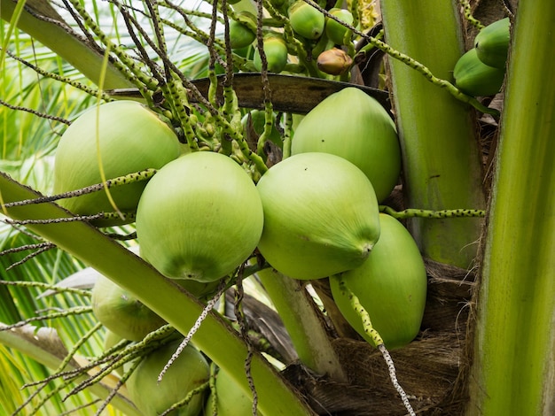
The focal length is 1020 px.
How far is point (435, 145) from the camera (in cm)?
174.0
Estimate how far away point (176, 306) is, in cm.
161.6
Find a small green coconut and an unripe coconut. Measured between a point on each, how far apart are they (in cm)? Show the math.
Small green coconut: pixel (316, 216), depth ≈ 147.8 cm
Unripe coconut: pixel (386, 286), depth ≈ 159.6 cm
Difference across the image ≈ 15.9 cm
Depth difference = 159.6 - 147.8 = 11.8 cm
Total distance = √(difference across the image² + depth difference²) = √(15.9² + 11.8²) = 19.8 cm
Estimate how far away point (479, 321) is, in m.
1.557
